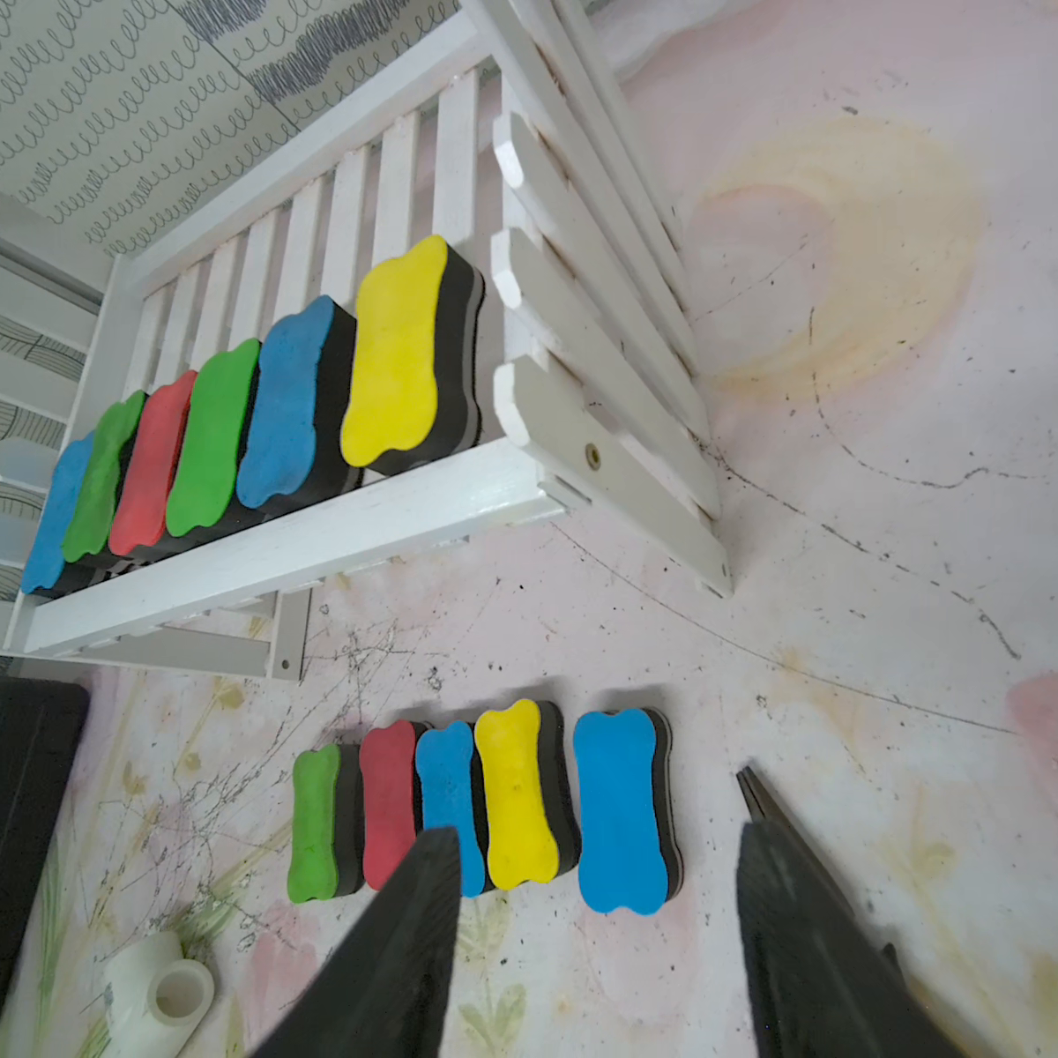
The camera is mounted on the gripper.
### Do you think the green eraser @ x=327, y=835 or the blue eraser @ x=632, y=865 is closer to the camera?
blue eraser

